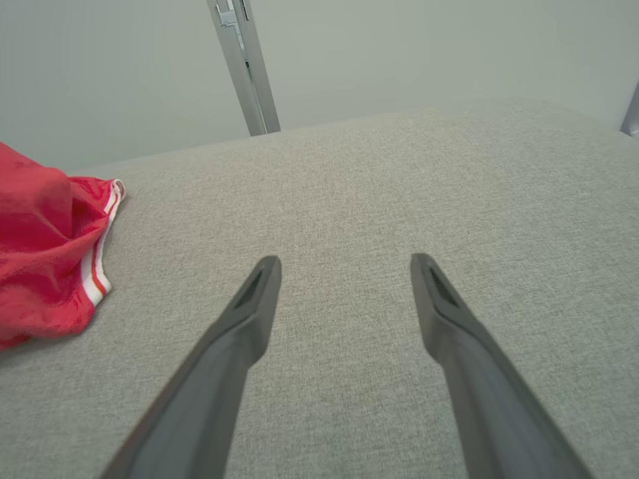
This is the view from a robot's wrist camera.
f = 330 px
Report the point-to-point distance between point [409, 141] and point [70, 261]. (in centimeters)
Looks like 30.4 cm.
How far is point [85, 25] from me, looking through this camera? (in centimeters)
Depth: 56.9 cm.
Please tell me whether point [70, 261] or point [369, 424] is farther from the camera.
The more distant is point [70, 261].
I'd like to know which is nearer the camera: point [409, 141] or point [216, 98].
Point [409, 141] is nearer the lens.
